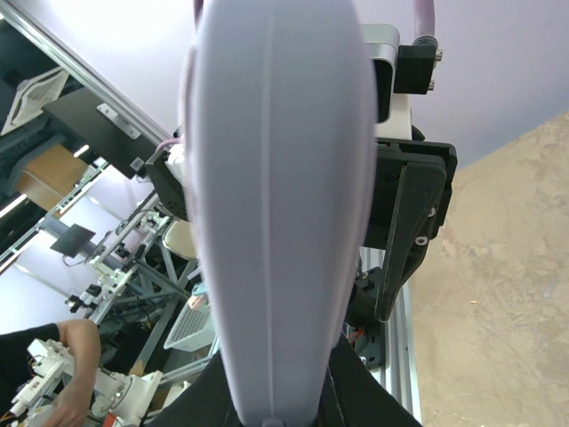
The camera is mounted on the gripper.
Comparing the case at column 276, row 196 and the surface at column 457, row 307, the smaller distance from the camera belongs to the case at column 276, row 196.
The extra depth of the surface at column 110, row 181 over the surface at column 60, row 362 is 2946 mm.
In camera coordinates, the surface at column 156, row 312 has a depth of 3560 mm.
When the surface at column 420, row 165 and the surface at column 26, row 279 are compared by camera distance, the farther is the surface at column 26, row 279.
